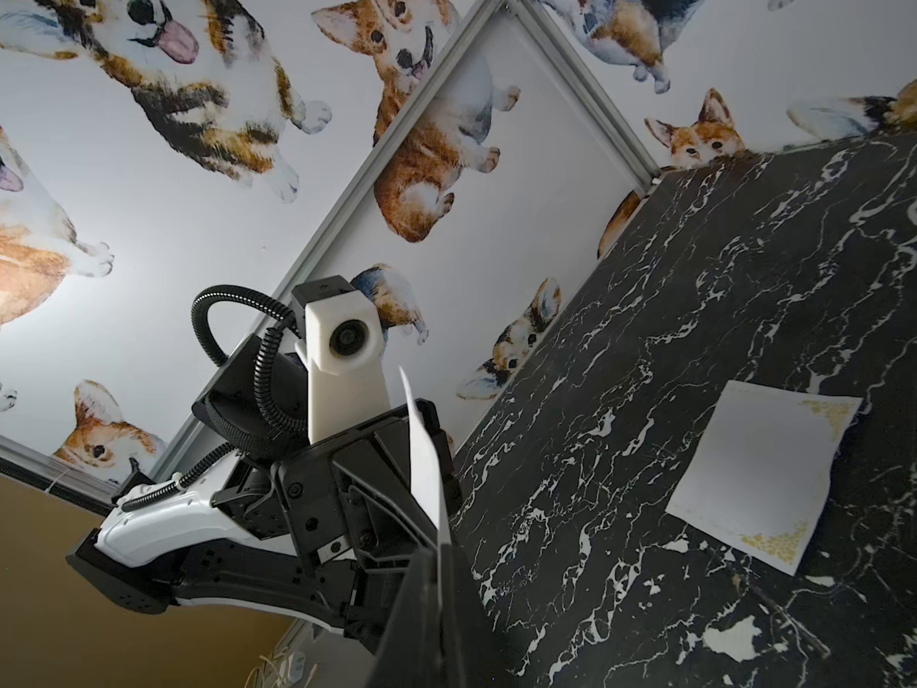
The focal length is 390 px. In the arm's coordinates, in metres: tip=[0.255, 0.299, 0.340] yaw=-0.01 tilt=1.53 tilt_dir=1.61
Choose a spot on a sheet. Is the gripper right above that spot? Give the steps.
Sheet: at (425, 473)
Where the gripper would land: below the image
Offset right in the image: about -0.036 m
Offset up in the image: about 0.067 m
Image right, in the arm's axes = (cos(yaw), sin(yaw)) = (cos(-0.01), sin(-0.01)) = (1.000, -0.010)
Image up, in the arm's axes = (-sin(yaw), cos(yaw)) = (0.010, 1.000)
Move = offset right * image right + offset up * image up = -0.036 * (1.000, -0.010) + 0.067 * (0.010, 1.000) = (-0.035, 0.067) m
New position = tip + move = (0.255, 0.299) + (-0.035, 0.067) = (0.220, 0.366) m
Distance to move = sqrt((-0.035)^2 + 0.067^2) = 0.076 m
Lined up (within 0.02 m)? 0.076 >= 0.02, so no
